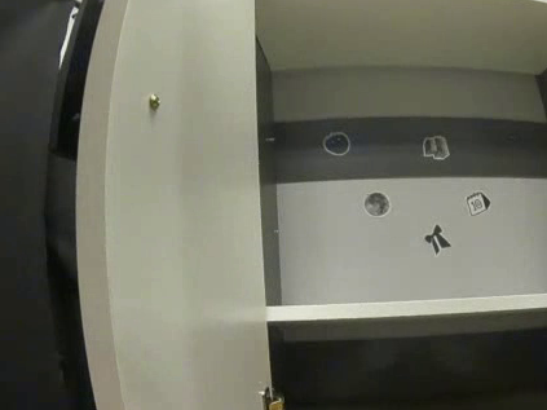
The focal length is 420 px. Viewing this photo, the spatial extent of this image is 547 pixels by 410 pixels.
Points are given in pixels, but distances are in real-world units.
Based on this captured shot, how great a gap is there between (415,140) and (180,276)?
24.13 inches

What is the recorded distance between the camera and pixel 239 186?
39.4cm

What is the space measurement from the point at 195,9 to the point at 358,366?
23.88 inches

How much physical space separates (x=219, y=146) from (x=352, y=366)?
0.476m

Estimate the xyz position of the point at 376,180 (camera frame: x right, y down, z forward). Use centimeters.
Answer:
(18.3, -5.4, 72.8)

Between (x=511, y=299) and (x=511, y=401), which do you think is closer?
(x=511, y=299)

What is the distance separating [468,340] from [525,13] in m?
0.643

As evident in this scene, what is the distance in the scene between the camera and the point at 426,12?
0.585m

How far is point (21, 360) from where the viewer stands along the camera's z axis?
798 mm

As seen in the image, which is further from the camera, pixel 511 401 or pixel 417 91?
pixel 417 91

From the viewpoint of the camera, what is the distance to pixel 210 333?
0.267 meters

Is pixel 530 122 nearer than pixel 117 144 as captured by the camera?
No

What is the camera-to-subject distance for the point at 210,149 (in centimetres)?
32.1

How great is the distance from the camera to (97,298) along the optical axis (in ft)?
0.534

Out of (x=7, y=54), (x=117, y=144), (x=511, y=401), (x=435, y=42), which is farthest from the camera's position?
(x=7, y=54)

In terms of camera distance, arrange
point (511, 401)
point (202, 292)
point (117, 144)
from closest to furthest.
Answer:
1. point (117, 144)
2. point (202, 292)
3. point (511, 401)

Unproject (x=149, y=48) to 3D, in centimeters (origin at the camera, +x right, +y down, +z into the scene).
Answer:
(-7.3, -10.8, 22.2)

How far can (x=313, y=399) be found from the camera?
0.611 metres

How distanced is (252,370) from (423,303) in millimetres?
183

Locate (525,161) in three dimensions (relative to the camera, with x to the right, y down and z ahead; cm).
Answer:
(47.6, -12.2, 69.1)

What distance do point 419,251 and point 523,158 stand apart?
0.987ft

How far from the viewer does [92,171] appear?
17.4cm

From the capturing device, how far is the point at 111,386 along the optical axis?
0.154m
